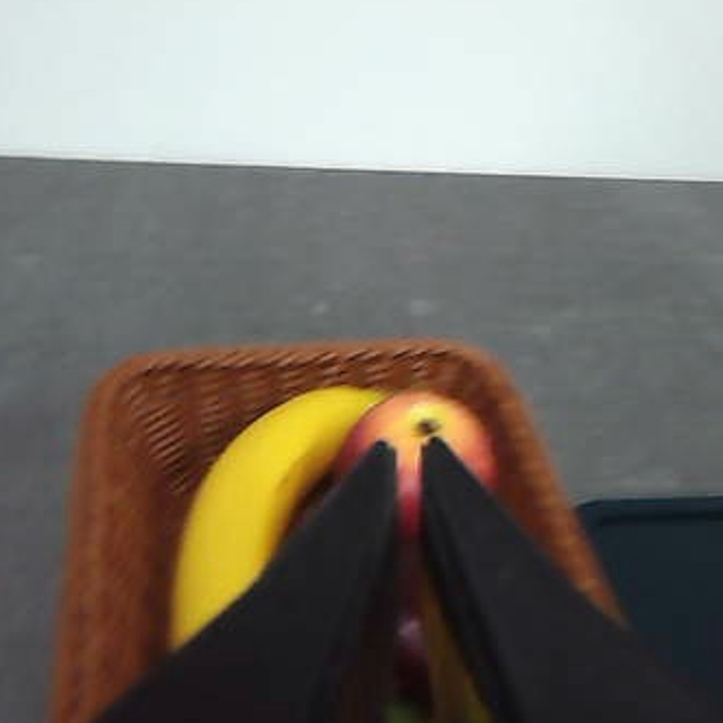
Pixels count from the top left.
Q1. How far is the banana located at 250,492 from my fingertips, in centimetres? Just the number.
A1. 30.5

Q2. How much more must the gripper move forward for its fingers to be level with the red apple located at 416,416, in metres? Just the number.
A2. 0.265

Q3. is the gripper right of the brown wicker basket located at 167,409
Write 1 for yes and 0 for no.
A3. 1

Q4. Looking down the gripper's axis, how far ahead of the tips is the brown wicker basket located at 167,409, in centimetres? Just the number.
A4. 29.9

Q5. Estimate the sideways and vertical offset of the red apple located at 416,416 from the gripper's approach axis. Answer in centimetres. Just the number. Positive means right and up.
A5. 0.2, -15.3

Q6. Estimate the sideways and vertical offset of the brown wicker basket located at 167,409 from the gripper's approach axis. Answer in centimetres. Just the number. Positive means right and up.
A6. -11.4, -16.9

